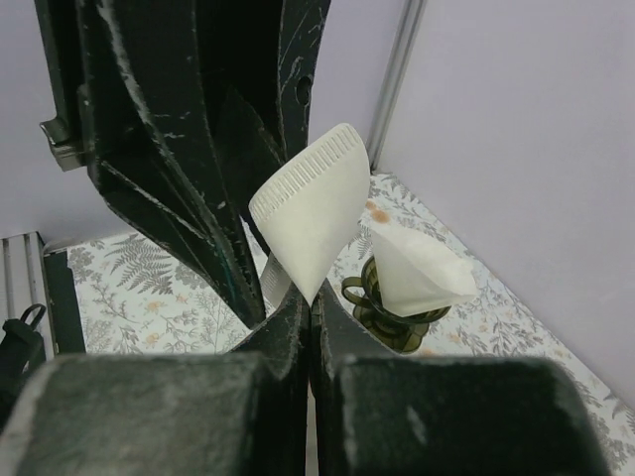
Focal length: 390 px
- the spot at (322, 112) z-depth: 0.820 m
- depth reading for the spot at (36, 150): 0.583 m
- the spot at (322, 112) / the spot at (384, 242) distance: 0.477 m
- distance from camera to the spot at (219, 100): 0.144 m
- depth margin the spot at (420, 24) over the spot at (553, 108): 0.164 m
- the spot at (429, 38) camera depth: 0.746 m
- the spot at (384, 242) depth value: 0.432 m
